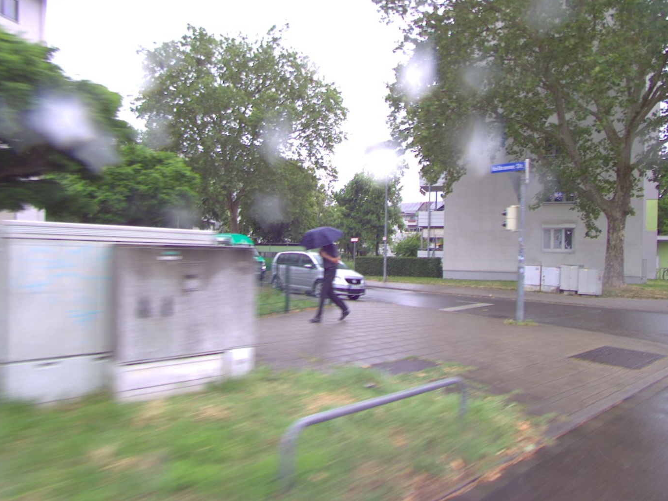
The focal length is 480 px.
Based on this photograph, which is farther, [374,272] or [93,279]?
[374,272]

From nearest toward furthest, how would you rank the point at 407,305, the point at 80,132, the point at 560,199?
the point at 80,132 → the point at 407,305 → the point at 560,199

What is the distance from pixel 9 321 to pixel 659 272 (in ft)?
122

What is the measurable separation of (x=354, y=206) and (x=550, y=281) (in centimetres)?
4371

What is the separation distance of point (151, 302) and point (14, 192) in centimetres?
530

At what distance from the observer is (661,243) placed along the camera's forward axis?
35.5m

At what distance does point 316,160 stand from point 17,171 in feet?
116

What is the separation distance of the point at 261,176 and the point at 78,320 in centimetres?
3370

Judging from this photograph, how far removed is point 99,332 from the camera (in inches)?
182

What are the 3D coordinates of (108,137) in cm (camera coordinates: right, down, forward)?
(-397, -192, 842)

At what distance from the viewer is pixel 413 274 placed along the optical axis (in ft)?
103

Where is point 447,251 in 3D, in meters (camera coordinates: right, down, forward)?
(7.02, 0.08, 30.48)

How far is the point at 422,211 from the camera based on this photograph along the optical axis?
110ft

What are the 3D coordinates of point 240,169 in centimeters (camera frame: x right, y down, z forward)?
(-686, -573, 3550)

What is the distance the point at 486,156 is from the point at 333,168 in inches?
707

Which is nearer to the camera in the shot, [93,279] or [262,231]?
[93,279]

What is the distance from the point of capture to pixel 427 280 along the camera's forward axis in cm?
2647

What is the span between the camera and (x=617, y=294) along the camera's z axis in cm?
1925

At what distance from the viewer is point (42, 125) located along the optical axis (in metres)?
7.47

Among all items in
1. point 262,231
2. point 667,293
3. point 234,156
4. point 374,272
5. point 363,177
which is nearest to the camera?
point 667,293

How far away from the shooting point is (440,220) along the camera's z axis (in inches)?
1304

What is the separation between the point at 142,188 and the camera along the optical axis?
53.9ft

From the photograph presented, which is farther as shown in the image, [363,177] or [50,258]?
[363,177]
